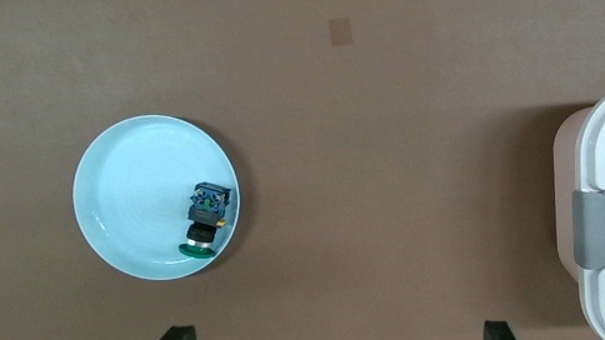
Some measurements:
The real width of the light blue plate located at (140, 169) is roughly 7 inches.
